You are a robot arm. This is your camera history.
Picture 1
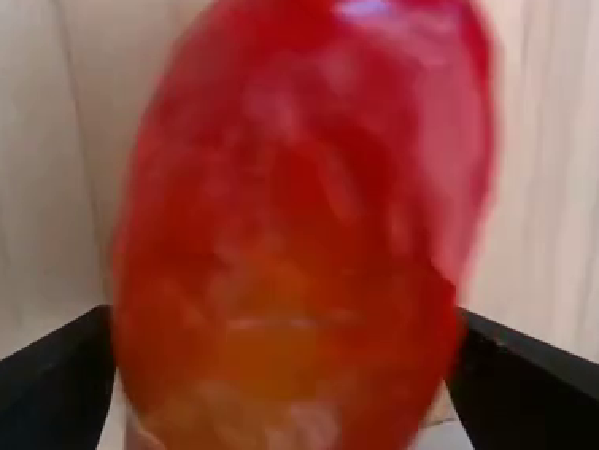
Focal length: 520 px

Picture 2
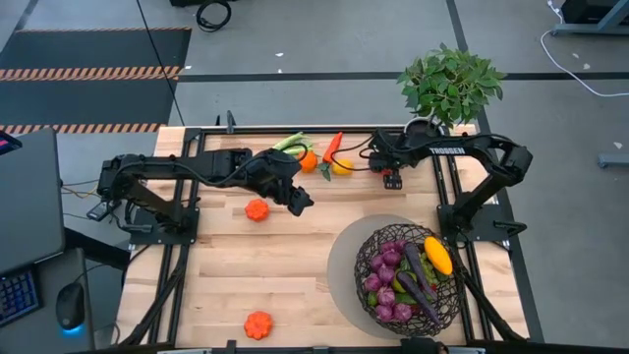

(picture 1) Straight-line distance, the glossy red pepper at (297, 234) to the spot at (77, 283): 6.4 cm.
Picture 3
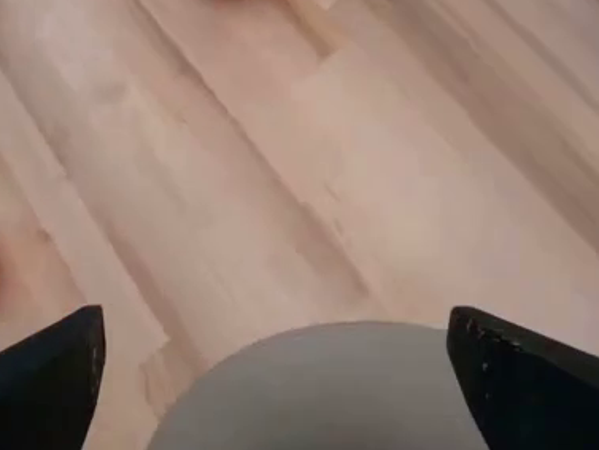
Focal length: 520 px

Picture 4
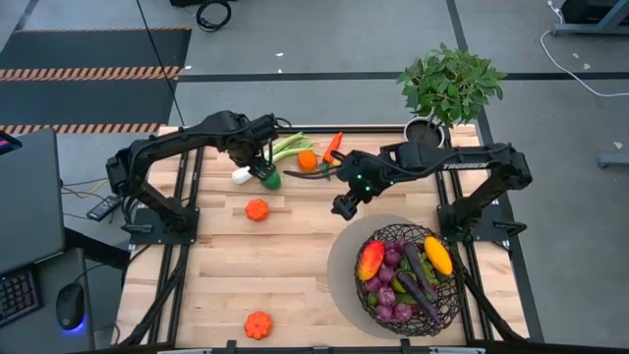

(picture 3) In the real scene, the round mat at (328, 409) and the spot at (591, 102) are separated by 23.7 cm, point to point.
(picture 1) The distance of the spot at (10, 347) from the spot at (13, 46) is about 6.5 cm.
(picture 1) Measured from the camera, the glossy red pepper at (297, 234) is 7.5 cm away.
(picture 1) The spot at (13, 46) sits 9.5 cm from the camera.
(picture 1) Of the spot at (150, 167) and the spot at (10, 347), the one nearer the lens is the spot at (150, 167).
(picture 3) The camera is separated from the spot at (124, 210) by 39.0 cm.
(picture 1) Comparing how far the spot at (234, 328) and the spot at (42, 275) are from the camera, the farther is the spot at (42, 275).
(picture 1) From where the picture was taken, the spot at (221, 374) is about 7.6 cm away.
